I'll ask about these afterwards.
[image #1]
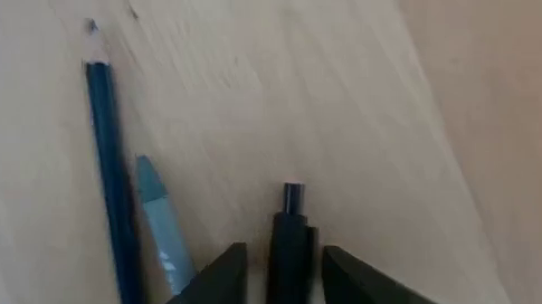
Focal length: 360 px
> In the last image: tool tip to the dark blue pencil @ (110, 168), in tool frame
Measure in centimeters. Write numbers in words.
five centimetres left; three centimetres up; zero centimetres forward
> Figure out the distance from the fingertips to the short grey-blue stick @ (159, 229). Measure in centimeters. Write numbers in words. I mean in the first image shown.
four centimetres
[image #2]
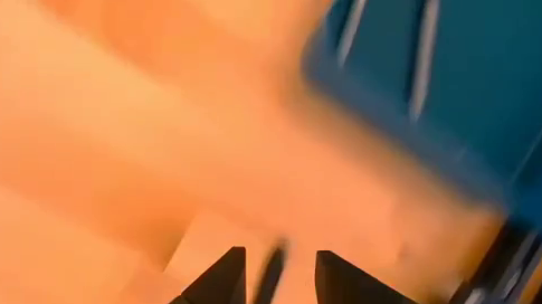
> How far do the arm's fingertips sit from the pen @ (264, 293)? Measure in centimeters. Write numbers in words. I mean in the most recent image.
thirteen centimetres
